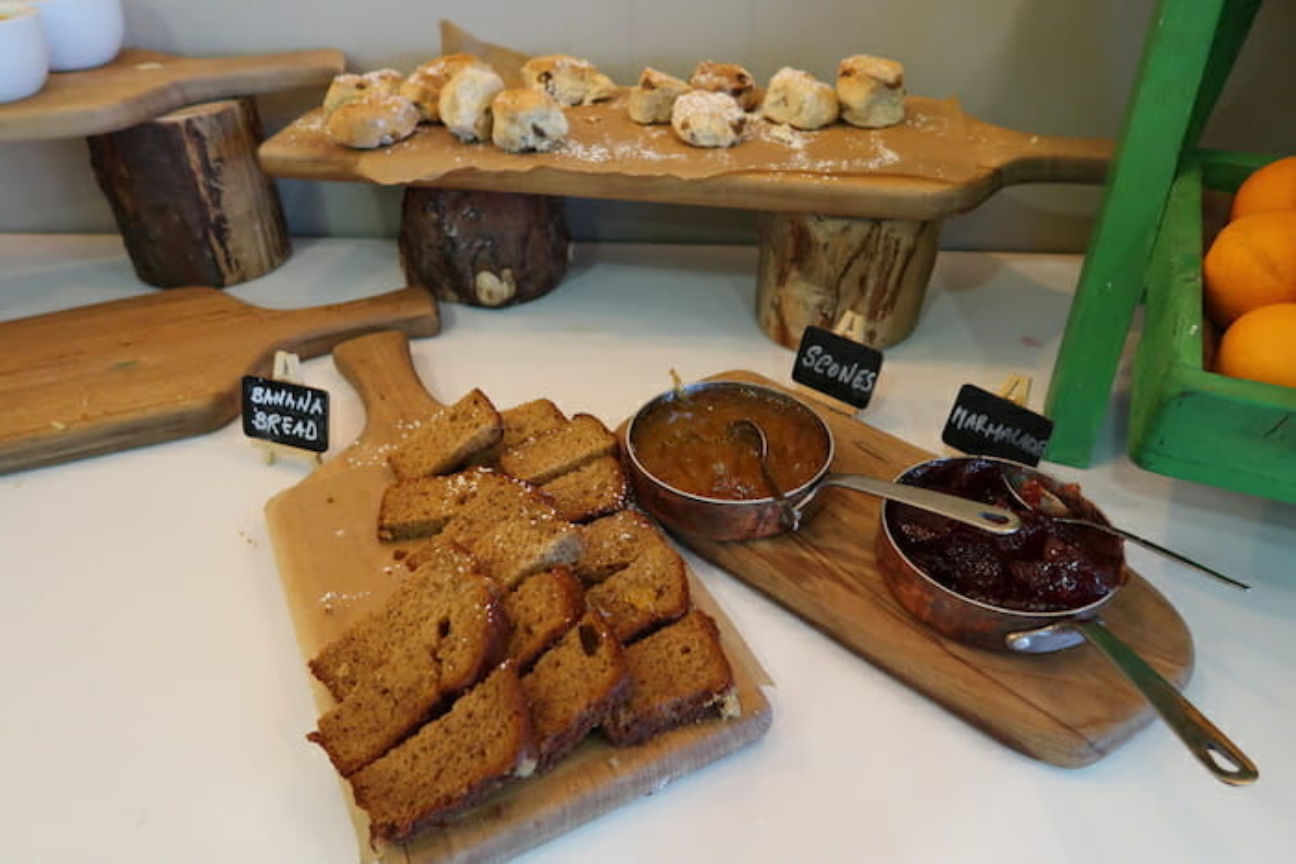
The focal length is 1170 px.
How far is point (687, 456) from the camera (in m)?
0.68
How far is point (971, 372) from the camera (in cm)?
84.3
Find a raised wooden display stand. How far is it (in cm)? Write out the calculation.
Position in the image: (800, 193)
Edges: (267, 156), (1096, 178)
Size in pixels = sqrt((1096 - 267)^2 + (178 - 156)^2) = 829 px
Physical size: about 56.6 cm
Depth = focal length * physical size / size in pixels = 1170 * 56.6 / 829 = 79.9 cm
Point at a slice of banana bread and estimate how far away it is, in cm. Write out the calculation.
Position in the image: (417, 672)
Edges: (330, 759), (495, 594)
Size in pixels = sqrt((495 - 330)^2 + (759 - 594)^2) = 233 px
Physical size: about 11.4 cm
Depth = focal length * physical size / size in pixels = 1170 * 11.4 / 233 = 57.2 cm
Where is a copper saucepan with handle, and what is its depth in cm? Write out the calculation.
Position in the image: (756, 496)
Edges: (626, 441), (1015, 515)
Size in pixels = sqrt((1015 - 626)^2 + (515 - 441)^2) = 396 px
Physical size: about 23.1 cm
Depth = focal length * physical size / size in pixels = 1170 * 23.1 / 396 = 68.2 cm
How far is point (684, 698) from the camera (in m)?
0.57
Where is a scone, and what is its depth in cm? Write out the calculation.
Position in the image: (567, 78)
Edges: (523, 67), (615, 91)
Size in pixels = sqrt((615 - 523)^2 + (91 - 67)^2) = 95 px
Physical size: about 7.1 cm
Depth = focal length * physical size / size in pixels = 1170 * 7.1 / 95 = 87.4 cm
